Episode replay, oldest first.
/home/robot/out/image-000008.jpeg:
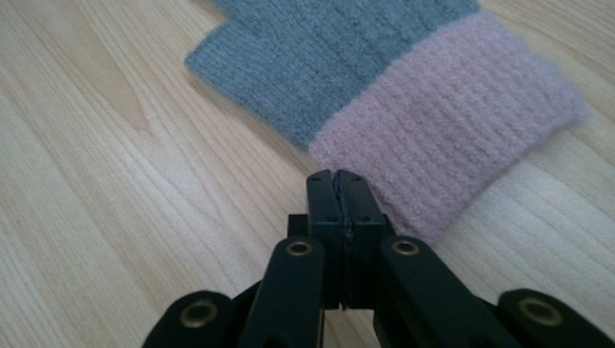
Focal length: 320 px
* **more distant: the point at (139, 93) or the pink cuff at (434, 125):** the point at (139, 93)
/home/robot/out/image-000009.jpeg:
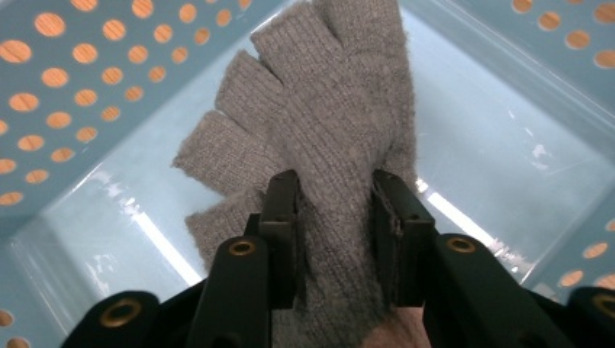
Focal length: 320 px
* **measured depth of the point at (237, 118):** 139 mm
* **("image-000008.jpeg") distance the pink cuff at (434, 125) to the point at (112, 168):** 126 mm
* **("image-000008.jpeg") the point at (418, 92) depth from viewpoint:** 109 mm
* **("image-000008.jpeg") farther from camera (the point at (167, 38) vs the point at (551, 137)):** the point at (167, 38)
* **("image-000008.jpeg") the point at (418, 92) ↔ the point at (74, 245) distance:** 143 mm
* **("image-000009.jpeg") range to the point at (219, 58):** 182 mm
